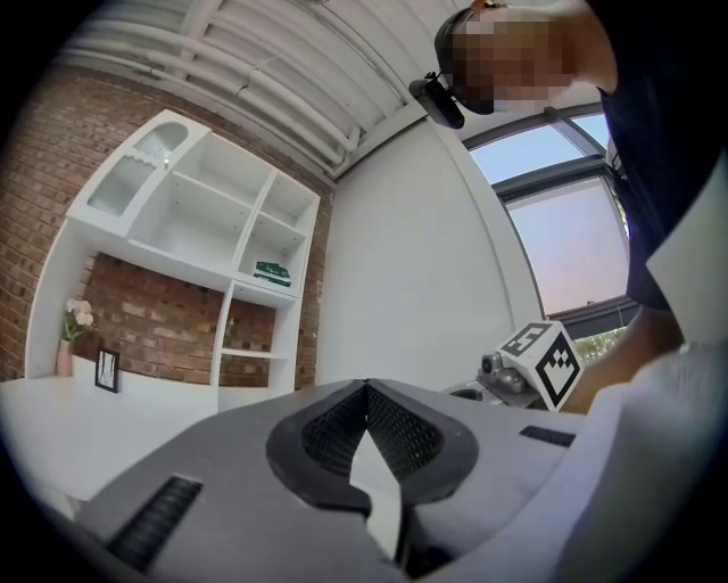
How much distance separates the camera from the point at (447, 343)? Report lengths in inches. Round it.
25 in.
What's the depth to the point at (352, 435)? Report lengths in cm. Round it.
8 cm.
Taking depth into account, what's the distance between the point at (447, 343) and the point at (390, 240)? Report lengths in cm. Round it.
It's about 64 cm.
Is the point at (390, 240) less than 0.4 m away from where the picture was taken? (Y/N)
N
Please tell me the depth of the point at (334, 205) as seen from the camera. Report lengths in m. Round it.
1.58 m.
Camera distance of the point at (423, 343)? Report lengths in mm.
Its depth is about 688 mm.
